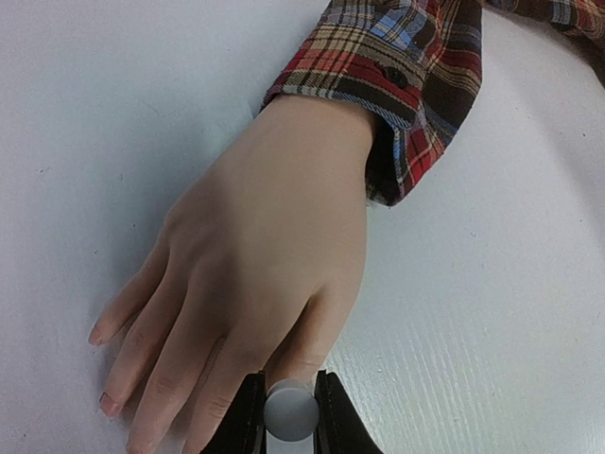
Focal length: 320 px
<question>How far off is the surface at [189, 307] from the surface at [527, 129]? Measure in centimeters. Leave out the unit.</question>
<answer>25.5</answer>
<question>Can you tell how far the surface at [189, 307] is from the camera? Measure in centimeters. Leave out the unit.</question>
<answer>11.1</answer>
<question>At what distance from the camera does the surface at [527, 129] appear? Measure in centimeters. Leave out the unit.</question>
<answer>19.5</answer>
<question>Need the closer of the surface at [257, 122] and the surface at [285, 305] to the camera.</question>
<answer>surface at [285, 305]</answer>
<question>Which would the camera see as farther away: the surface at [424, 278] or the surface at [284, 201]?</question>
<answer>surface at [424, 278]</answer>
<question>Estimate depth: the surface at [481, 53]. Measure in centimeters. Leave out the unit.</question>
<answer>19.6</answer>
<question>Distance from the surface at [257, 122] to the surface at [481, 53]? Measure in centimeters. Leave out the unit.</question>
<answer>19.2</answer>
